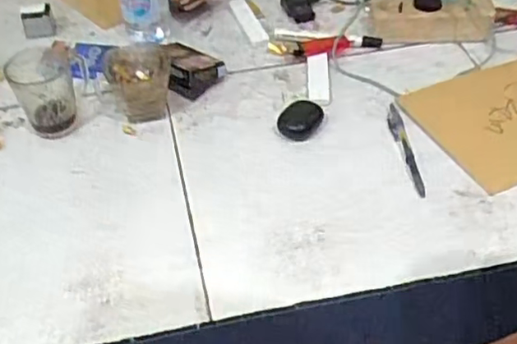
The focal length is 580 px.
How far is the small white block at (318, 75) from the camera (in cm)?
73.2
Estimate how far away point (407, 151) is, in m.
0.641
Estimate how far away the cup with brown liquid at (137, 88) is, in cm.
70.3
